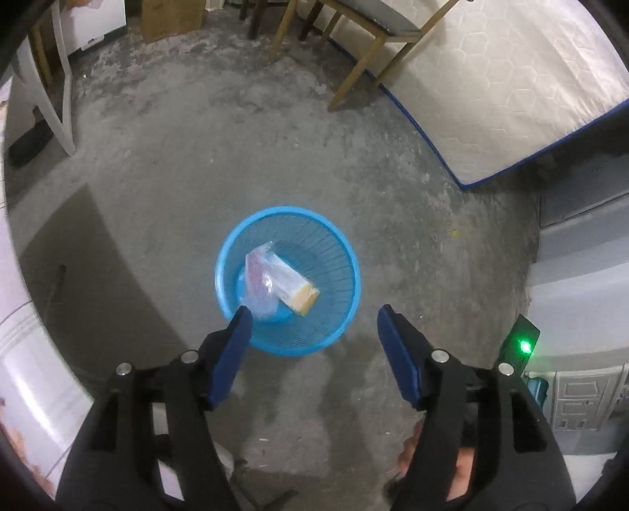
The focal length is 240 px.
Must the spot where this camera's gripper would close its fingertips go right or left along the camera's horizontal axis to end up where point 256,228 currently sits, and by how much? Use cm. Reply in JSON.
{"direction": "left", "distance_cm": 10.4}

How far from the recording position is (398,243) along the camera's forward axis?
784 millimetres

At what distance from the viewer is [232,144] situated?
630 millimetres

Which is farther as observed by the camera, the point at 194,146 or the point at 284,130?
the point at 284,130

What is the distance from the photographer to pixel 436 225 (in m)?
0.889

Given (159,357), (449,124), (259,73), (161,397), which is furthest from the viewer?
(449,124)

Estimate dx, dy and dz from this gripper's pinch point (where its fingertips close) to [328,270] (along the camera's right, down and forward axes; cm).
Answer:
(2.8, 0.5, 37.5)

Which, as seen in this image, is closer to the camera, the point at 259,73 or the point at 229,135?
the point at 229,135

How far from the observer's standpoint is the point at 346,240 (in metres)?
0.434

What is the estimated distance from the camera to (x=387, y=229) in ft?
2.547

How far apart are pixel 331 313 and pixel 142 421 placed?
43.2cm

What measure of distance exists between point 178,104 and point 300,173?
1.574ft

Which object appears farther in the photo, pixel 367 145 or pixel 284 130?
pixel 367 145

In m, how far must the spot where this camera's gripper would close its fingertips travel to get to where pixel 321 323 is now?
0.350

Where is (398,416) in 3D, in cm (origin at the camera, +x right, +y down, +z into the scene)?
(28.4, 56.9, 65.3)

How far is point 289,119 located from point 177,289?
0.624m

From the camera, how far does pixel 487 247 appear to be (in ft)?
3.423

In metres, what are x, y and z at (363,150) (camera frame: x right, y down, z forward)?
(0.175, -0.367, 0.818)

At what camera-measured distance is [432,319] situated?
78.0cm

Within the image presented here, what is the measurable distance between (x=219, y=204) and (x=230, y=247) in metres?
0.278

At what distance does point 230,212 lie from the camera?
23.25 inches

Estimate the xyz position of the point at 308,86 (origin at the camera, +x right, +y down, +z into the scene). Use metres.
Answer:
(-0.026, -0.655, 0.799)

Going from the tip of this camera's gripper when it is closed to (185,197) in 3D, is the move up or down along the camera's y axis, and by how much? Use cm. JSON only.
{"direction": "up", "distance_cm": 17.3}

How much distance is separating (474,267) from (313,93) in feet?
3.368

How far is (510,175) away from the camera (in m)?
1.528

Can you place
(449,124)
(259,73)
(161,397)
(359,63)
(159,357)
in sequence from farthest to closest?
1. (449,124)
2. (259,73)
3. (359,63)
4. (159,357)
5. (161,397)

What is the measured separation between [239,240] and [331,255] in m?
0.184
